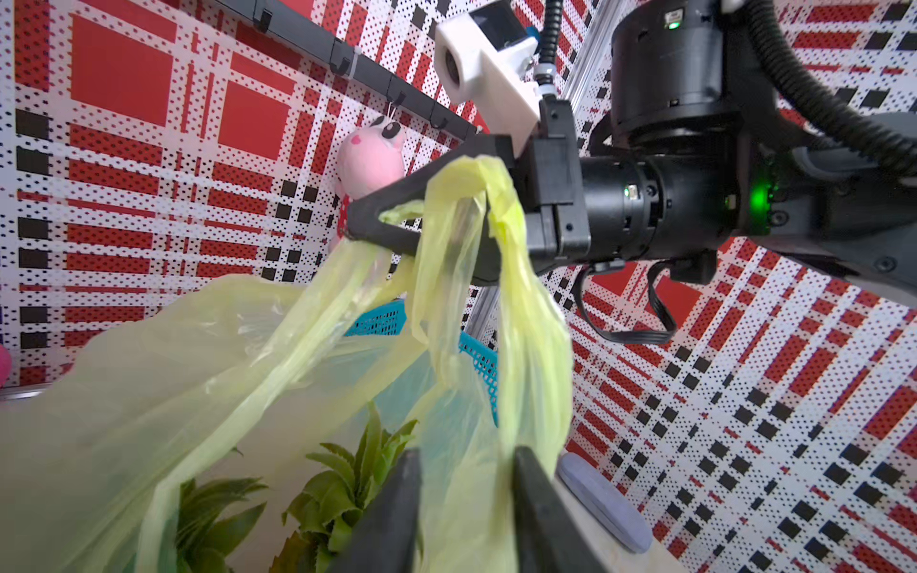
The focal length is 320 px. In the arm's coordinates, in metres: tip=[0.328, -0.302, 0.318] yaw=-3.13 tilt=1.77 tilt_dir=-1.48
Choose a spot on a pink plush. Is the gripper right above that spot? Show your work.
Pink plush: pixel (370, 162)
Going straight down, the gripper lands at: (463, 465)
Gap right in the image ≈ -0.151 m
Gap up in the image ≈ 0.358 m
Image right, in the arm's axes = (cos(yaw), sin(yaw)) = (cos(-3.13), sin(-3.13)) = (-1.000, -0.012)
Image up, in the arm's axes = (-sin(yaw), cos(yaw)) = (0.012, -1.000)
Move = gap right × image right + gap up × image up = -0.151 × (-1.000, -0.012) + 0.358 × (0.012, -1.000) = (0.155, -0.356) m
Goal = tip + move = (0.328, -0.302) + (0.155, -0.356) = (0.483, -0.658) m
Length of the move = √(0.155² + (-0.356)²) = 0.388 m
Lined up (within 0.02 m)? 0.388 ≥ 0.02, so no
